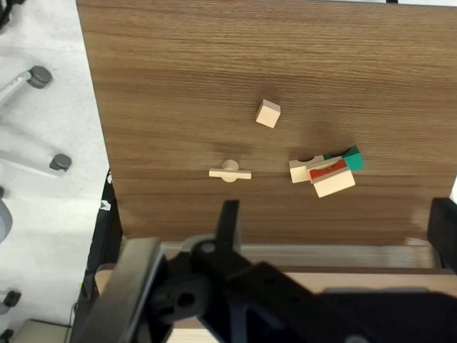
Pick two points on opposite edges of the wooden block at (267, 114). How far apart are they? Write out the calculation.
Real span: about 3.7 cm
Edges: (263, 124), (273, 103)
Apparent span = sqrt((273 - 263)^2 + (124 - 103)^2) = 23 px
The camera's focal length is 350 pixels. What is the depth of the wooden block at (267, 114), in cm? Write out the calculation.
Distance = focal length * real span / apparent span = 350 * 3.7 / 23 = 56.3 cm
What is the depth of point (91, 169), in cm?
138.7
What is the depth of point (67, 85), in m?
1.218
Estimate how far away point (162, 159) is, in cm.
60.9
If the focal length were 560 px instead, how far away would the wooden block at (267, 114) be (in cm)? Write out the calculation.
Distance = focal length * real span / apparent span = 560 * 3.7 / 23 = 90.1 cm
